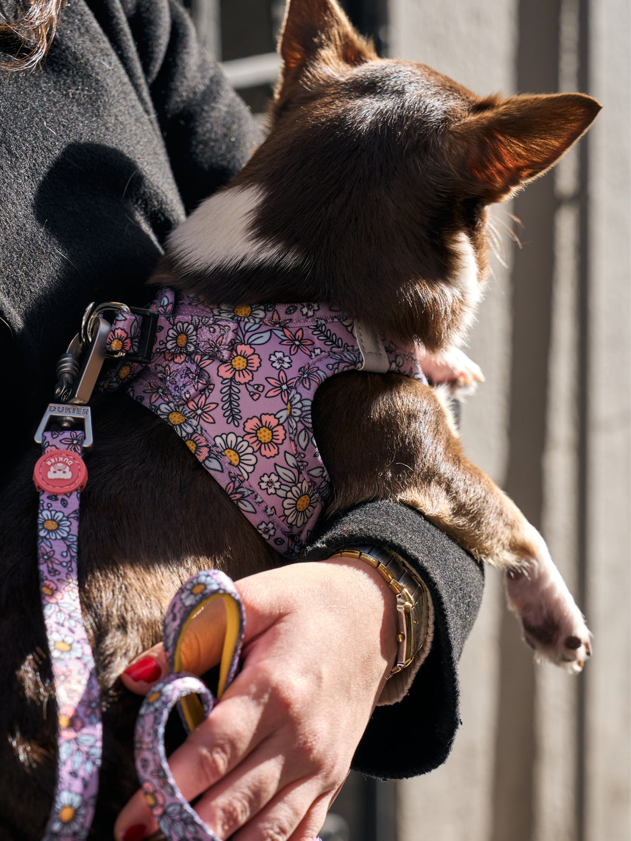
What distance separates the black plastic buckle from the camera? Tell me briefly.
Maybe 47.9 centimetres.
